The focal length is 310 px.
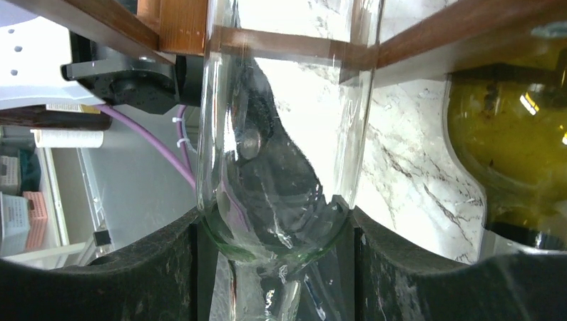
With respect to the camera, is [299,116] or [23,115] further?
[23,115]

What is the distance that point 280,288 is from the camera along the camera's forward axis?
0.402 ft

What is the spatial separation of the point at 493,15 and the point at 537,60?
0.06m

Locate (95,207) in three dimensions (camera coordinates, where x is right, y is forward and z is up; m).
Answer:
(-0.411, 0.683, -0.104)

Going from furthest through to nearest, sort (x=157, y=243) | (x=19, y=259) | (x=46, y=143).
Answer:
(x=19, y=259) → (x=46, y=143) → (x=157, y=243)

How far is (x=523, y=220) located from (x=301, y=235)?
77mm

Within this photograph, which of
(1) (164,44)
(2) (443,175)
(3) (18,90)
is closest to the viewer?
(1) (164,44)

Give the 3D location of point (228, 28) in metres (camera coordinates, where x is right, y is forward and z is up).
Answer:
(-0.016, 0.093, 0.039)

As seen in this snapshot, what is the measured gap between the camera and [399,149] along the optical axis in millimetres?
225

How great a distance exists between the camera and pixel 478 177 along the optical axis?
11.5 cm

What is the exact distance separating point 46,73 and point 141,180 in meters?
0.30

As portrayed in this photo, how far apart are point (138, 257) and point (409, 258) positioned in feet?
0.21

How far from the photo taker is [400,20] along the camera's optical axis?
22.2 centimetres

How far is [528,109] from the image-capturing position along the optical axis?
0.10 meters

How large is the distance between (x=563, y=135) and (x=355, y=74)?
0.07 m

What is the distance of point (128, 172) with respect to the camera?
0.56 m

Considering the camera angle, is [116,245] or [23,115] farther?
[116,245]

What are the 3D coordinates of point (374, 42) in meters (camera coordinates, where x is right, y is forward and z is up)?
(0.029, 0.098, 0.038)

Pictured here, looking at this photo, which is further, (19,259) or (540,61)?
(19,259)

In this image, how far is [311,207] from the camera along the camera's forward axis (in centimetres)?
10.5

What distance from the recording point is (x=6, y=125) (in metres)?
0.51

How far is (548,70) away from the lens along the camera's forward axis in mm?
90

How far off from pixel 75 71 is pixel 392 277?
0.27 m
